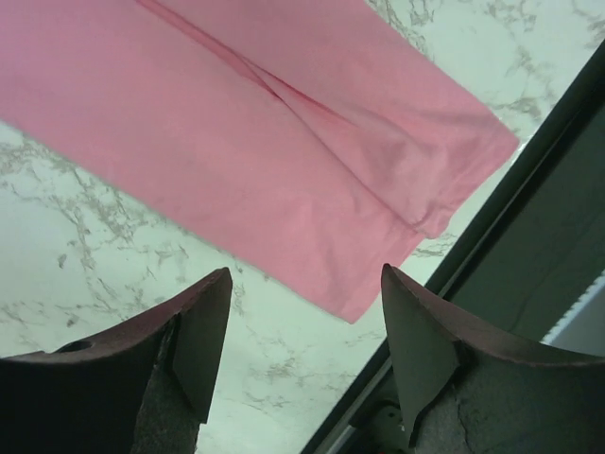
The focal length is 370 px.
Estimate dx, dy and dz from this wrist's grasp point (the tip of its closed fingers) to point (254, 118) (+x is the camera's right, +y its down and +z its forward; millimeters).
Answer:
(-41, -106, 147)

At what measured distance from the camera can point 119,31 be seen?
27.0 centimetres

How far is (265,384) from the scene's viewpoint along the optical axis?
391 mm

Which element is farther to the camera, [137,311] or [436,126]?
[137,311]

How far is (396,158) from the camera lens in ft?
1.023

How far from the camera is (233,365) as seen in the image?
38.0 centimetres

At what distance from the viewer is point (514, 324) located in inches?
14.71

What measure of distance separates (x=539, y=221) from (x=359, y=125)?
190 millimetres

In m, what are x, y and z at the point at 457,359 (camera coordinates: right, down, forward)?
(0.030, 0.026, 0.073)

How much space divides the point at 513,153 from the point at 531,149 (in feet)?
0.052

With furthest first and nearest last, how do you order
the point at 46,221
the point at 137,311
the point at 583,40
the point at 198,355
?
the point at 137,311, the point at 46,221, the point at 583,40, the point at 198,355

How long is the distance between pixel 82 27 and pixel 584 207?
44.0 centimetres

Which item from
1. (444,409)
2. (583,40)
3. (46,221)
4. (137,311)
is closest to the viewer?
(444,409)

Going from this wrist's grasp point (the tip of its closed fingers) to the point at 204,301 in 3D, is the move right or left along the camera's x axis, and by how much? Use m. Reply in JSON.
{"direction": "left", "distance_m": 0.029}

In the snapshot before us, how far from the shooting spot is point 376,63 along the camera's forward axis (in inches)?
11.28

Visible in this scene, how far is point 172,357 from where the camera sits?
86 mm

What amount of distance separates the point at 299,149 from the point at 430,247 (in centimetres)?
15.2

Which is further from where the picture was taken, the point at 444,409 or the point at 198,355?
the point at 198,355

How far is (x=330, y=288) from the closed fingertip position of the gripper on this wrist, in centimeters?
21.0

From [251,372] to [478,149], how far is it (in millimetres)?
303

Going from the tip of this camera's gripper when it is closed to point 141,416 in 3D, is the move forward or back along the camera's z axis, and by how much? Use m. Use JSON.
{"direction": "back", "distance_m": 0.079}

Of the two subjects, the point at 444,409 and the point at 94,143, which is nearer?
the point at 444,409

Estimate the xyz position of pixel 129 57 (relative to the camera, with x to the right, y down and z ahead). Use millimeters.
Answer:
(-135, -129, 276)

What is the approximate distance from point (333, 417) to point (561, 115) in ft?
1.226

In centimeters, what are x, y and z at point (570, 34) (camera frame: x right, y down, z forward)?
(20.5, -15.1, 28.6)

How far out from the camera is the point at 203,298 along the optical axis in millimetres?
111

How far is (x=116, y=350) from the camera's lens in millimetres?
68
